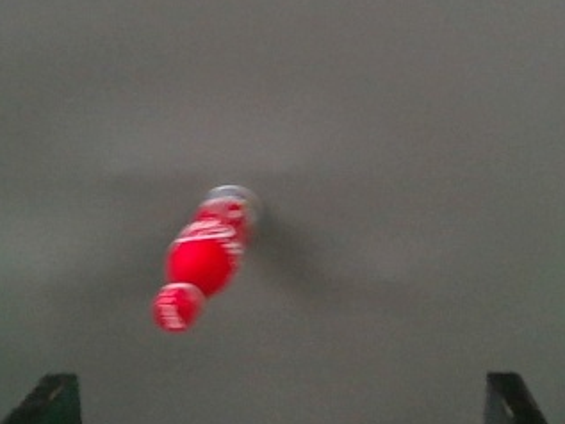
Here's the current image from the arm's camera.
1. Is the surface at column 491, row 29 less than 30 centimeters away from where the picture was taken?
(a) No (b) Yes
(a) No
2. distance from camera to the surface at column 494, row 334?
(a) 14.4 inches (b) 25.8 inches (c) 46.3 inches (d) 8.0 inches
(b) 25.8 inches
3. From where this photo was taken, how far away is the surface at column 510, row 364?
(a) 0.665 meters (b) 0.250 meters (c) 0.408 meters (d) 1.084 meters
(a) 0.665 meters
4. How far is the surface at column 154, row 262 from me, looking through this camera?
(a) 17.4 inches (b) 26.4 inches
(b) 26.4 inches
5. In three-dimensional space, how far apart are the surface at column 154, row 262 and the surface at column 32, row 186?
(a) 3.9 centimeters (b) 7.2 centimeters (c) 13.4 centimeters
(c) 13.4 centimeters
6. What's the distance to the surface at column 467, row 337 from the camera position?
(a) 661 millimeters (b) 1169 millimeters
(a) 661 millimeters
